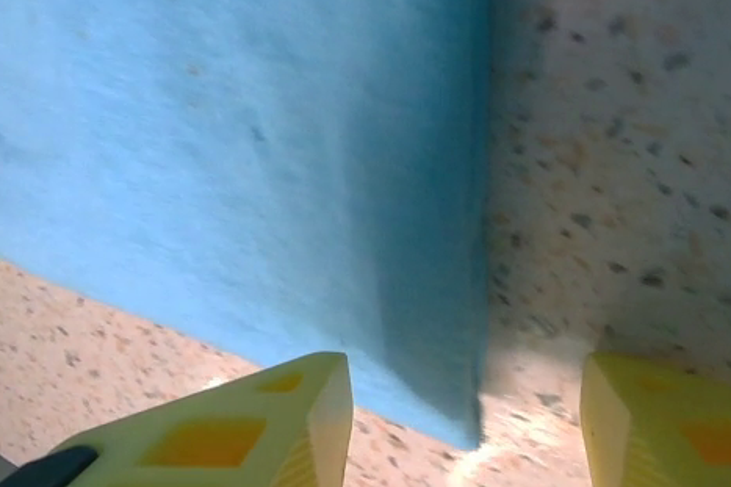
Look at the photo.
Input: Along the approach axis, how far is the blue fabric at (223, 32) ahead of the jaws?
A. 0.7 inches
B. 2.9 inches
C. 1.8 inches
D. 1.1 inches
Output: D
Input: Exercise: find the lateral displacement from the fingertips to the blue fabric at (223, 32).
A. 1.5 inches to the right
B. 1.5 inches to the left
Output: B
